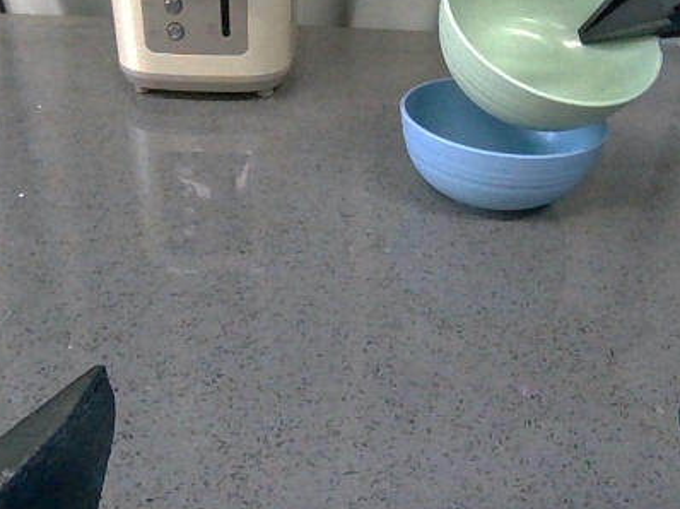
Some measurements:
Operator: When you look at this picture and think about how far things are from the camera, which would you say is nearer, the spot at (98, 422) or the spot at (192, 405)? Answer in a sentence.
Robot: In the comparison between the spot at (98, 422) and the spot at (192, 405), the closer to the camera is the spot at (98, 422).
Operator: From where this photo was taken, how far away is the spot at (50, 380)? Use millimetres. A rough figure will do. Answer in a sentence.
Robot: As far as I can tell, the spot at (50, 380) is 300 mm from the camera.
Operator: Would the spot at (202, 151) be more than 1000 mm from the camera in this shot? Answer yes or no.
Robot: no
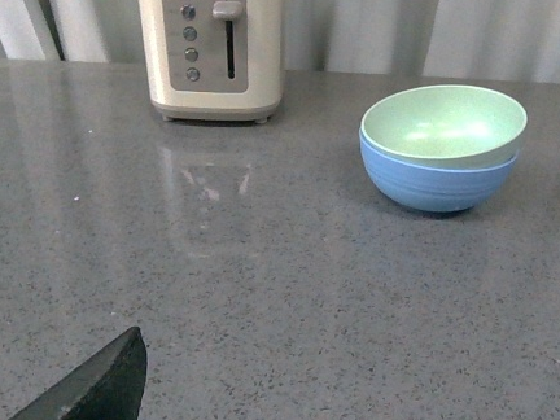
Operator: When you look at this picture and think about how far things are from the camera, which would you say is nearer, the spot at (495, 288) or the spot at (9, 43)? Answer in a sentence.
Robot: In the comparison between the spot at (495, 288) and the spot at (9, 43), the closer to the camera is the spot at (495, 288).
Operator: From where this photo was taken, how far away is the spot at (156, 336)? Use millimetres. A rough figure will do. Answer in a sentence.
Robot: As far as I can tell, the spot at (156, 336) is 307 mm from the camera.
Operator: Would the spot at (501, 192) be more than 680 mm from the camera in this shot? Answer yes or no.
Robot: no
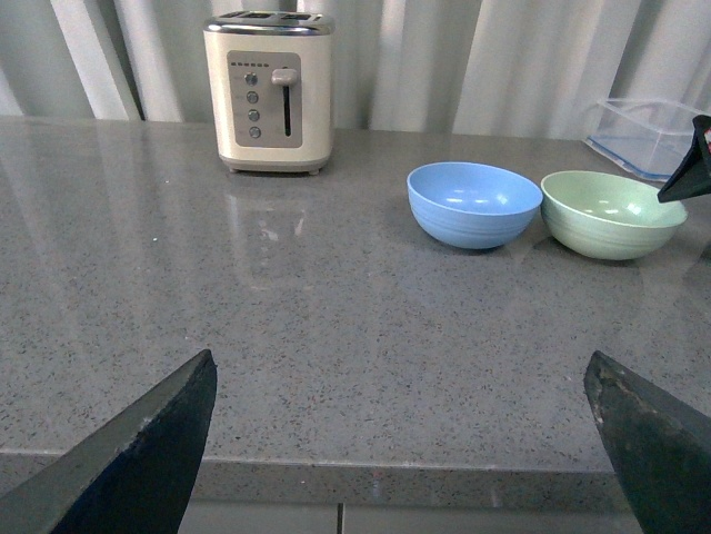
Operator: When you look at this picture and think about how far things are from the camera, which would you say is nearer, the spot at (197, 231) or the spot at (269, 126)? Answer in a sentence.
Robot: In the comparison between the spot at (197, 231) and the spot at (269, 126), the closer to the camera is the spot at (197, 231).
Operator: From where this photo was taken, how far away is the spot at (490, 396)? Use millimetres. A rough figure will do. Answer in a sentence.
Robot: As far as I can tell, the spot at (490, 396) is 284 mm from the camera.
Operator: Would the spot at (486, 277) be more than 610 mm from the camera in this shot? Answer yes or no.
Robot: no
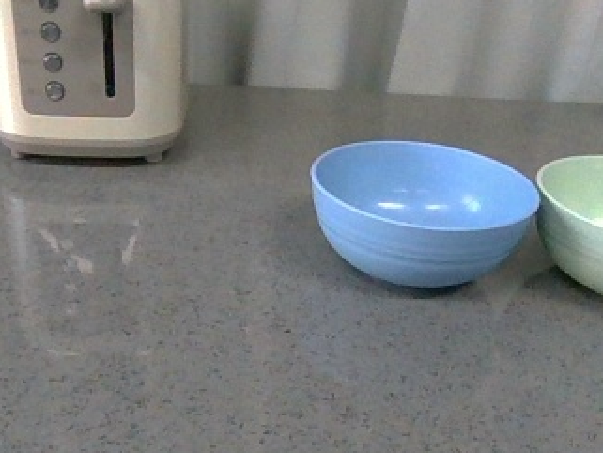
Operator: When you look at this picture and think about how far things are from the camera, which would you say is nearer, the spot at (170, 100) or the spot at (198, 32)? Answer in a sentence.
Robot: In the comparison between the spot at (170, 100) and the spot at (198, 32), the closer to the camera is the spot at (170, 100).
Operator: From where this photo was taken, how far away is the spot at (49, 373)? Use millimetres. A rough figure will do. Answer in a sentence.
Robot: As far as I can tell, the spot at (49, 373) is 345 mm from the camera.
Operator: Would the spot at (297, 343) be more than 1000 mm from the camera in this shot? Answer yes or no.
Robot: no
